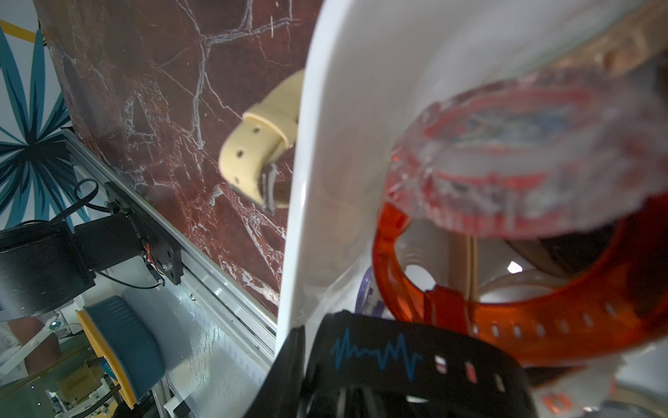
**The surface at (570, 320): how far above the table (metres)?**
0.03 m.

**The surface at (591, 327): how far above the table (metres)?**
0.04 m.

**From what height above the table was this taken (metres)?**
0.11 m.

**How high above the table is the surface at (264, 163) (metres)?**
0.08 m.

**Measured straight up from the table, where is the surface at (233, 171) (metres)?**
0.08 m.

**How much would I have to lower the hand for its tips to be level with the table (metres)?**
0.06 m.

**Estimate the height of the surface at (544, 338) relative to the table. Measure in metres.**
0.04 m.

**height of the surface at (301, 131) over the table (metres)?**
0.07 m.

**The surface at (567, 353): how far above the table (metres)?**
0.04 m.

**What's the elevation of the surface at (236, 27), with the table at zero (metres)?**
0.00 m.

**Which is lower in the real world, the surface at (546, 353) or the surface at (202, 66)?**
The surface at (202, 66).

